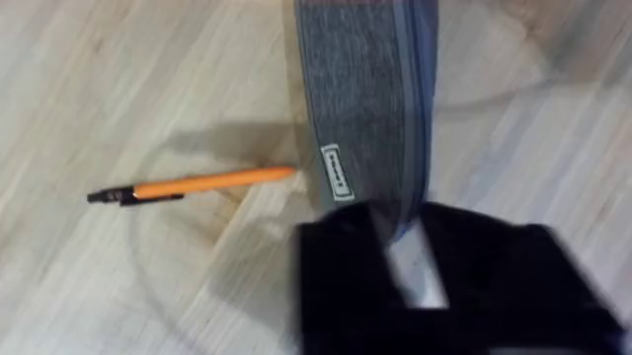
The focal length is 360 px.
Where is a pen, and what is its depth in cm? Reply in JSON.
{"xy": [145, 192], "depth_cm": 25.4}
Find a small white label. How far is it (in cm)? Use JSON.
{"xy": [341, 188], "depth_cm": 22.8}
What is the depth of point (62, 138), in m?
0.26
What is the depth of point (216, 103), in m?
0.27
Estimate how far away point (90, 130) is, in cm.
25.9
